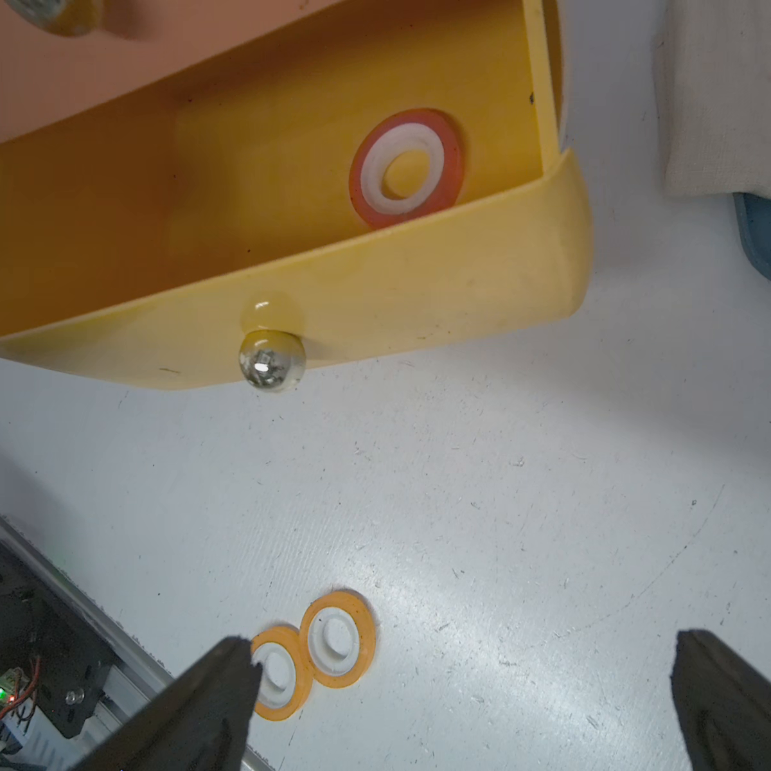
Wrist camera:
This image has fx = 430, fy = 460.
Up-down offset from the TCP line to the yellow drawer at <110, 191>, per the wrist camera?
up by 3 inches
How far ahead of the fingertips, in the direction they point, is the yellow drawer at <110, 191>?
7 inches
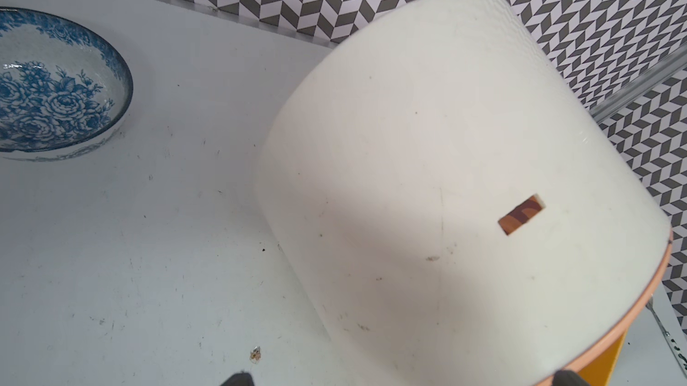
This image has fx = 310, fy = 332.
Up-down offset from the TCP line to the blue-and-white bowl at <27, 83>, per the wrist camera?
up by 2 inches
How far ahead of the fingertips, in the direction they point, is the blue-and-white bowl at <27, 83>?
8 inches
